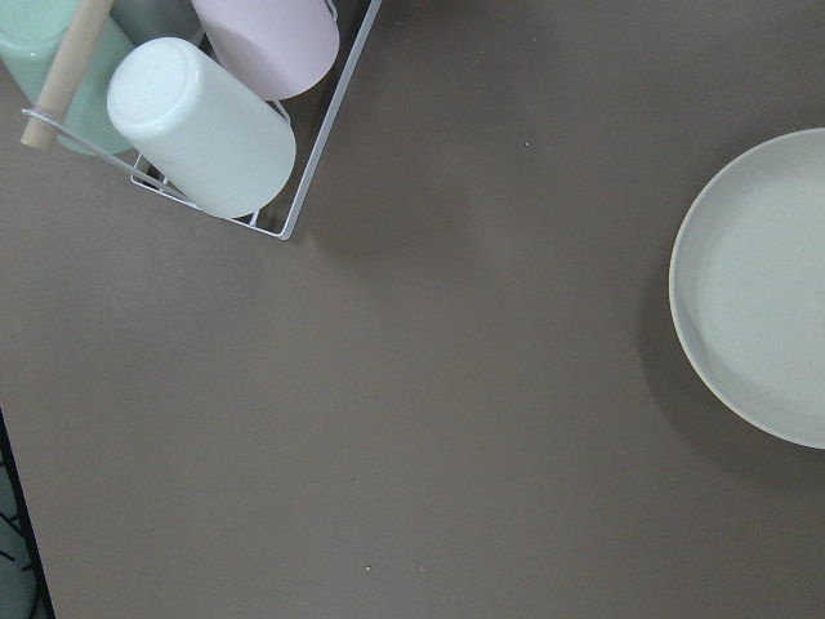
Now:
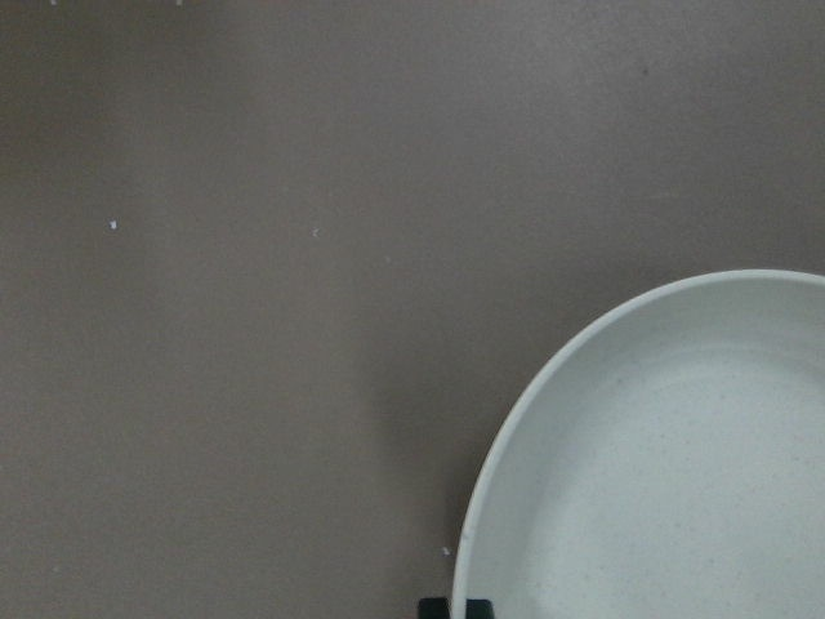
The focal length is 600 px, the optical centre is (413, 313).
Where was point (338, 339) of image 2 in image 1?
[646, 171]
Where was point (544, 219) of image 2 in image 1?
[743, 97]
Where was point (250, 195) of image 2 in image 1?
[596, 113]
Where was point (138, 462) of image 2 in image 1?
[568, 234]
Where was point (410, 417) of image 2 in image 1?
[686, 201]
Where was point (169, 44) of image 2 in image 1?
[547, 51]
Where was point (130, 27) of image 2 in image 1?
[528, 48]
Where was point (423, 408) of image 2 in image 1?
[691, 196]
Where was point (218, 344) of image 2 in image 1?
[593, 181]
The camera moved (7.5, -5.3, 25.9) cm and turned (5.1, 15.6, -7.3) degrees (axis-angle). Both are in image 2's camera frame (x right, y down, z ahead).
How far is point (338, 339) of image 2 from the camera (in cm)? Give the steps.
Same point in image 1: (646, 171)
Lens distortion: small
With the camera's turn undone = (646, 171) rotated by (-5.1, -15.6, 7.3) degrees = (482, 252)
Shift in x = 482 - 338 = 144 px
Pixels from centre = 482 - 413 = 69 px
Depth = (focal length * move right - pixels from centre * move ahead) / shift = (600 * 7.5 - 69 * 25.9) / 144 = (4500 - 1787.1) / 144 = 2712.9 / 144 = 18.8 cm
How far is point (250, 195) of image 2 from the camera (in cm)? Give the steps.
Same point in image 1: (596, 113)
Lens distortion: small
With the camera's turn undone = (596, 113) rotated by (-5.1, -15.6, 7.3) degrees = (444, 192)
Shift in x = 444 - 250 = 194 px
Pixels from centre = 444 - 413 = 31 px
Depth = (focal length * move right - pixels from centre * move ahead) / shift = (600 * 7.5 - 31 * 25.9) / 194 = (4500 - 802.9) / 194 = 3697.1 / 194 = 19.1 cm
